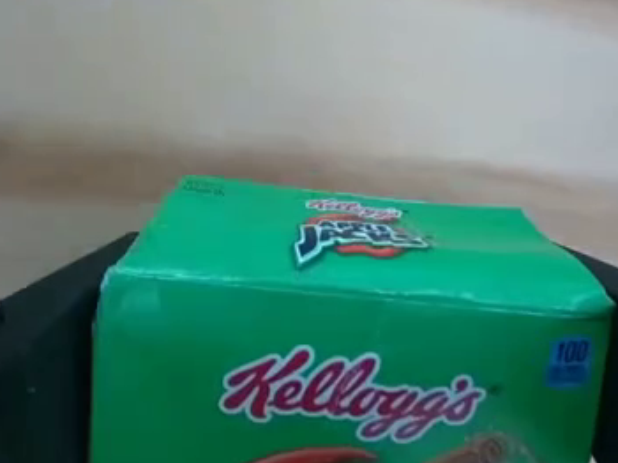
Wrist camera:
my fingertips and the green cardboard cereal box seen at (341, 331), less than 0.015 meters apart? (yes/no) No.
